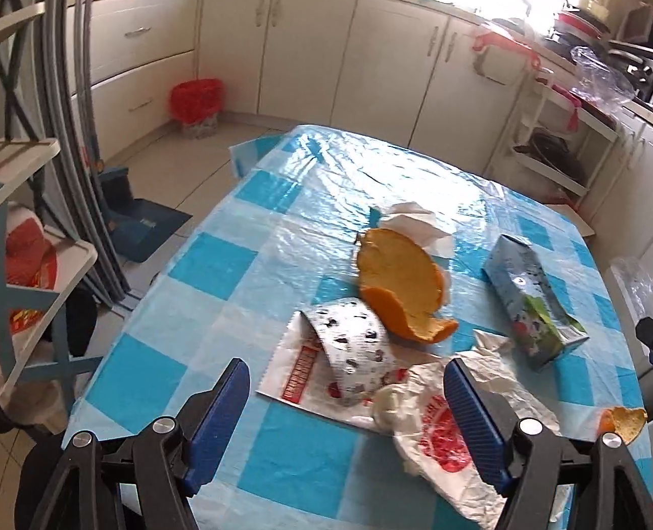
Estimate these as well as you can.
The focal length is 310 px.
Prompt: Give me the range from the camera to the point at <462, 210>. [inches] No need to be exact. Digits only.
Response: 14

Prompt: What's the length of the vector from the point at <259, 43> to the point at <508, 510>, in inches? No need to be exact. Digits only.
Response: 60

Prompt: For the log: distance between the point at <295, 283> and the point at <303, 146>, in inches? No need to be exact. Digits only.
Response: 9

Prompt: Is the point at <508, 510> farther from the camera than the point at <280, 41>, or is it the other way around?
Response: point at <280, 41>

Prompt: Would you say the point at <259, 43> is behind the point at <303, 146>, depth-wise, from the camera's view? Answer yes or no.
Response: Yes

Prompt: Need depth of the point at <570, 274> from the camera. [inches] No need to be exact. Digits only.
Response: 12

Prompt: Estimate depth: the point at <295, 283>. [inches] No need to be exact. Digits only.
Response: 9

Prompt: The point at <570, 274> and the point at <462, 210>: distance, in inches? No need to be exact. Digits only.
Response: 7

